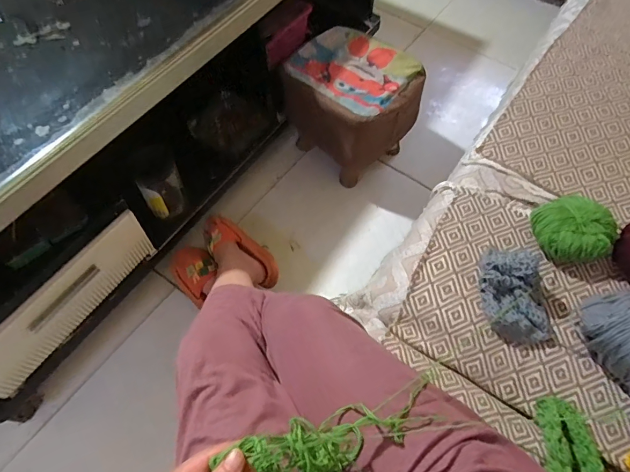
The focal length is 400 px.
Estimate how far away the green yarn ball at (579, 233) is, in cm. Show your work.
Endpoints: (530, 227), (617, 227)
Physical size ≈ 11.6 cm
Apparent size = 617 − 530 = 87 px
Distance from the camera = focal length × physical size / apparent size = 400 × 11.6 / 87 = 53.3 cm
